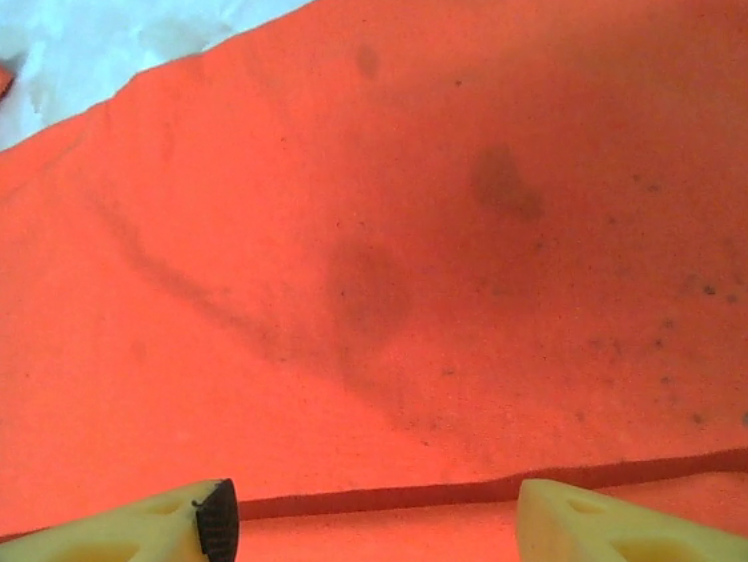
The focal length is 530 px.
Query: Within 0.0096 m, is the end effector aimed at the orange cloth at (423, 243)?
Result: no
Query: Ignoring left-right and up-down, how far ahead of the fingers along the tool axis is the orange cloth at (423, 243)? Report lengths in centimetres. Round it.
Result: 11
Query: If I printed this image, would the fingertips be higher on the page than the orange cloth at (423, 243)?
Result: no
